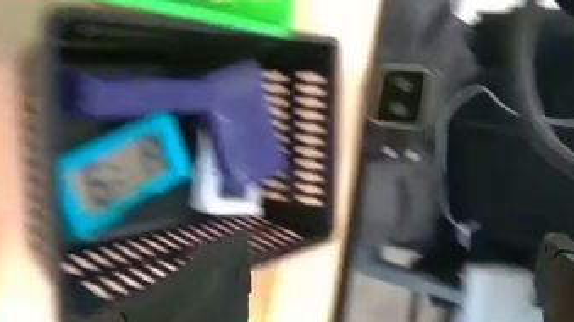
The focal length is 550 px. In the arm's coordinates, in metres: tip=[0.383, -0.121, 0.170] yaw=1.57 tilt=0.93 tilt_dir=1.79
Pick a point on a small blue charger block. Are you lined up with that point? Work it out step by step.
Small blue charger block: at (122, 170)
Going straight down, the gripper lands at: (11, 163)
Offset right in the image ≈ 0.040 m
Offset up in the image ≈ -0.008 m
Image right, in the arm's axes = (cos(yaw), sin(yaw)) = (cos(1.57), sin(1.57)) = (0.001, 1.000)
Image up, in the arm's axes = (-sin(yaw), cos(yaw)) = (-1.000, 0.001)
Move = offset right · image right + offset up · image up = 0.040 · (0.001, 1.000) + (-0.008) · (-1.000, 0.001) = (0.008, 0.040) m
Goal = tip + move = (0.383, -0.121) + (0.008, 0.040) = (0.391, -0.081) m
Length of the move = √(0.008² + 0.040²) = 0.041 m
Lined up (within 0.02 m)? 0.041 ≥ 0.02, so no
